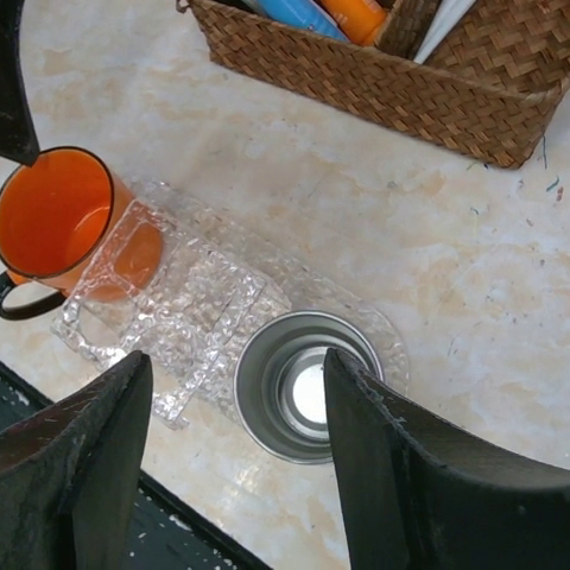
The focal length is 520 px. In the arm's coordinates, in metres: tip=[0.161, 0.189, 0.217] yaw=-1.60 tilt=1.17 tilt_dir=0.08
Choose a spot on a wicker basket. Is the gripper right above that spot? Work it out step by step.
Wicker basket: pixel (472, 101)
Where the gripper would land: (314, 405)
Error right in the picture ≈ 0.106 m
Error up in the picture ≈ 0.169 m
Picture right, in the arm's axes = (cos(yaw), sin(yaw)) = (cos(-1.60), sin(-1.60)) = (-0.029, -1.000)
Picture up, in the arm's axes = (-sin(yaw), cos(yaw)) = (1.000, -0.029)
Move = error right · picture right + error up · picture up = 0.106 · (-0.029, -1.000) + 0.169 · (1.000, -0.029) = (0.166, -0.111) m
Target = tip + move = (0.161, 0.189) + (0.166, -0.111) = (0.327, 0.078) m
Length of the move = √(0.166² + (-0.111)²) = 0.200 m
Lined up (within 0.02 m)? 0.200 ≥ 0.02, so no
